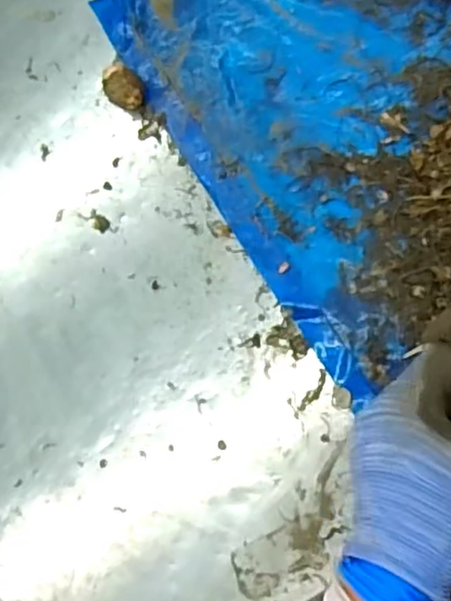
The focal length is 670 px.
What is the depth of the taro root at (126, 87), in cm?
61.0
